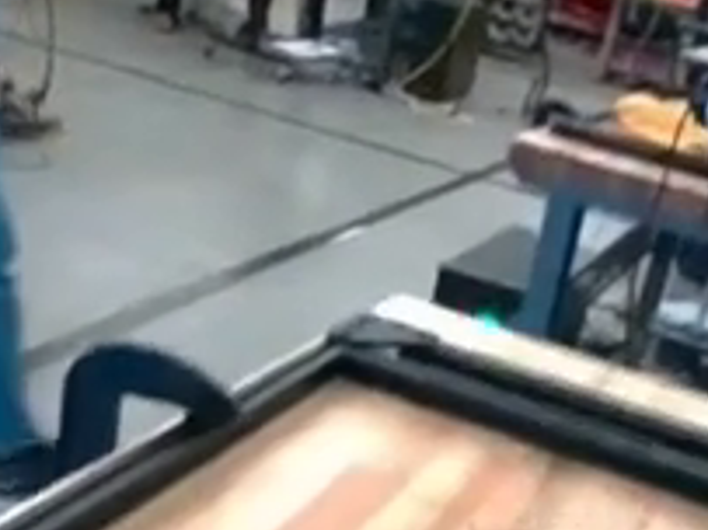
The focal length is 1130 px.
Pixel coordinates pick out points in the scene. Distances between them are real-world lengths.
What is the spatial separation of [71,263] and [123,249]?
21.5cm

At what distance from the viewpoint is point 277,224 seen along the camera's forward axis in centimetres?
426.3

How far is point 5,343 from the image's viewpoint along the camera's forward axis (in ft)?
7.362

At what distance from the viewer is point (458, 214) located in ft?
15.922

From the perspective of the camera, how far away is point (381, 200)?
4.821 m

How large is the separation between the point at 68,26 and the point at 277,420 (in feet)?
19.420

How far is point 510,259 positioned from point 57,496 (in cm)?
194.4

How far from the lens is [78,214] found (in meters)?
4.010

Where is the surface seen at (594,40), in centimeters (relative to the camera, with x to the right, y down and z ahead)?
(115.0, -106.0, 540.1)

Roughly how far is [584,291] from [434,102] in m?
3.897

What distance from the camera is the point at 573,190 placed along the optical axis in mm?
1823

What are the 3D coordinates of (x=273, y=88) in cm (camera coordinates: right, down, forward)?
(-37.4, -87.6, 604.5)

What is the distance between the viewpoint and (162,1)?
6.084m

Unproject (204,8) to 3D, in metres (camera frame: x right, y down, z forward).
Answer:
(-0.712, -1.261, 6.064)

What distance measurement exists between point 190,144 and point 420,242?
1.266 metres

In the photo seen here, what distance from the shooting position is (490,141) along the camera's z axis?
5.674 m

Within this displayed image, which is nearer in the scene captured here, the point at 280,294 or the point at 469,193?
the point at 280,294

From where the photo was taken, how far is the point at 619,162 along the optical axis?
183.2cm

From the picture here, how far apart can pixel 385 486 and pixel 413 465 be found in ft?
0.115
